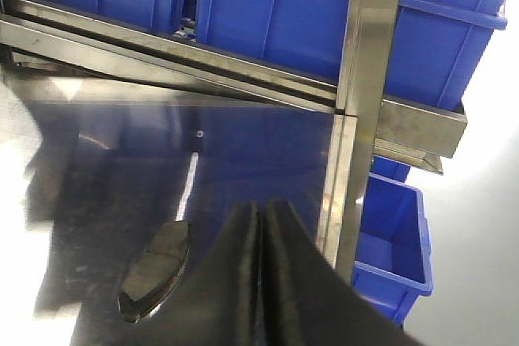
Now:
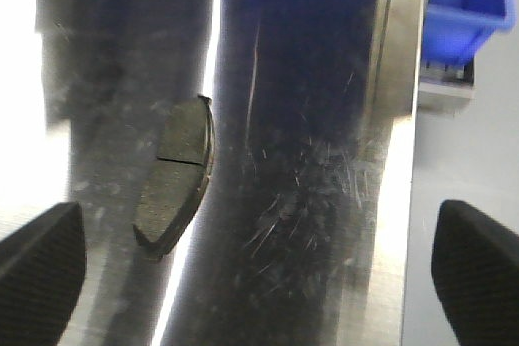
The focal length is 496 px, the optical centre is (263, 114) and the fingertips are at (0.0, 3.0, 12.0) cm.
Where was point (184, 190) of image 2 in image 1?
[165, 272]
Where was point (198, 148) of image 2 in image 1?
[180, 249]
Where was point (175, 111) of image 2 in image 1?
[165, 226]
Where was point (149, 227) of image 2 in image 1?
[133, 291]
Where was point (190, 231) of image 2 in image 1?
[162, 305]
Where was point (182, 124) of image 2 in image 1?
[170, 233]
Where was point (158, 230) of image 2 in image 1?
[140, 294]
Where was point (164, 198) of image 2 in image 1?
[149, 275]
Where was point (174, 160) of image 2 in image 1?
[160, 254]
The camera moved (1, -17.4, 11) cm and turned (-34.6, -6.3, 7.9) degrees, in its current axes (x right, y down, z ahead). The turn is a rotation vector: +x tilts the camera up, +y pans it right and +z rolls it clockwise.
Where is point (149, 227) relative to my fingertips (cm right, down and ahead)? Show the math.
In image 1: (133, 291)
Lens distortion: small
Without the rotation = (133, 291) rotated by (34.6, 6.3, -7.9) degrees = (198, -7)
Parallax in y = -7 - 227 = -234 px
Pixels from centre = -7 - 114 = -121 px
Depth = (focal length * move down - pixels from centre * move ahead) / parallax = (496 * (-17.4) - (-121) * 11) / (-234) = (-8630.4 - (-1331)) / (-234) = -7299.4 / (-234) = 31.2 cm
Right of the camera = (x - centre x) * depth / focal length = (149 - 263) * 31.2 / 496 = -7.2 cm
Down from the camera = (y - centre y) * depth / focal length = (227 - 114) * 31.2 / 496 = 7.1 cm
Offset = (right, down, depth) - fingertips = (-7.2, 7.1, 31.2) - (0.0, 3.0, 12.0) = (-7.2, 4.1, 19.2) cm
Between the fingers? no
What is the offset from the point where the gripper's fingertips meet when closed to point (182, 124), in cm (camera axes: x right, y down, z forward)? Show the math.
In image 1: (170, 233)
Lens distortion: small
Without the rotation = (170, 233) rotated by (34.6, 6.3, -7.9) degrees = (221, -68)
Parallax in y = -68 - 124 = -192 px
Pixels from centre = -68 - 114 = -182 px
Depth = (focal length * move down - pixels from centre * move ahead) / parallax = (496 * (-17.4) - (-182) * 11) / (-192) = (-8630.4 - (-2002)) / (-192) = -6628.4 / (-192) = 34.5 cm
Right of the camera = (x - centre x) * depth / focal length = (182 - 263) * 34.5 / 496 = -5.6 cm
Down from the camera = (y - centre y) * depth / focal length = (124 - 114) * 34.5 / 496 = 0.7 cm
Offset = (right, down, depth) - fingertips = (-5.6, 0.7, 34.5) - (0.0, 3.0, 12.0) = (-5.6, -2.3, 22.5) cm
Between the fingers? no
